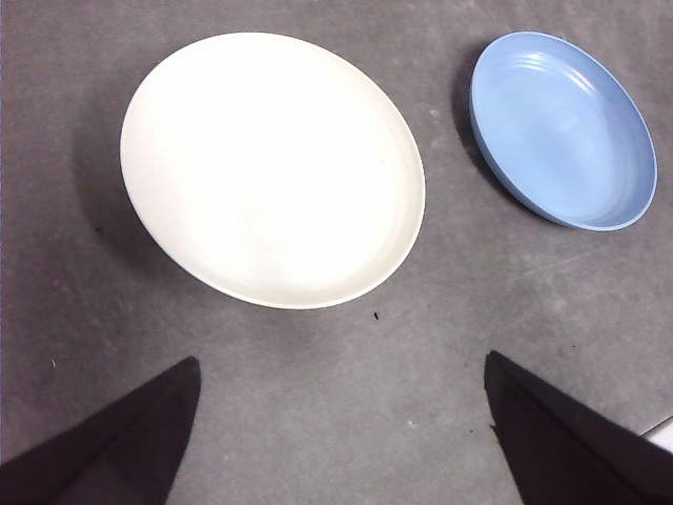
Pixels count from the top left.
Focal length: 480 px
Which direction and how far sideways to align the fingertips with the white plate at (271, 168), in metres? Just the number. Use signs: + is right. -0.053
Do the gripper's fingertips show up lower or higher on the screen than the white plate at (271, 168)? lower
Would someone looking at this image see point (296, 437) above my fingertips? no
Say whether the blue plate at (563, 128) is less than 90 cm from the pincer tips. yes
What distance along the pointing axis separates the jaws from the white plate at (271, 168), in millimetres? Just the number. 234
